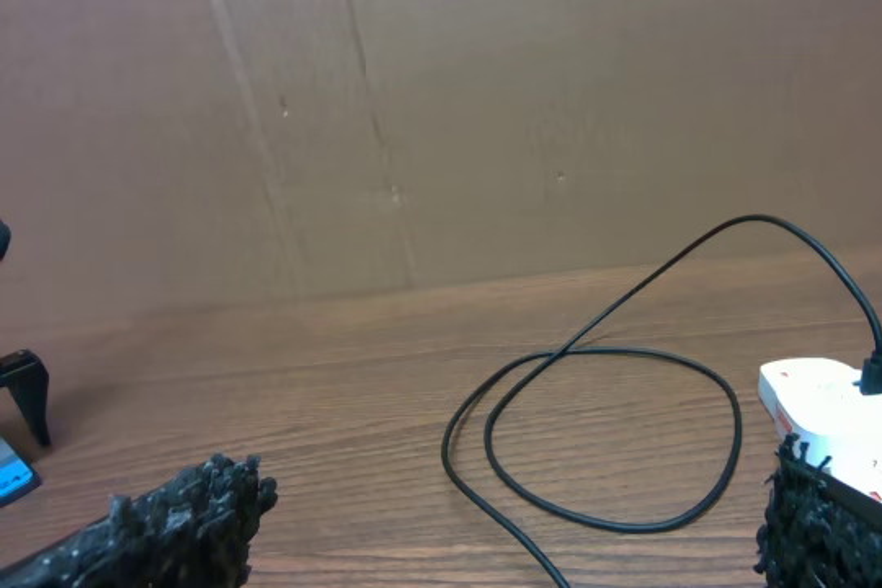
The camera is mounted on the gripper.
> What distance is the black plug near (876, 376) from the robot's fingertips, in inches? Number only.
10.5
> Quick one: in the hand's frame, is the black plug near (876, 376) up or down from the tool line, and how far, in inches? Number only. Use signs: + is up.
-3.4
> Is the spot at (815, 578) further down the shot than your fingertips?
yes
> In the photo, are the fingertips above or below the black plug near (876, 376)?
below
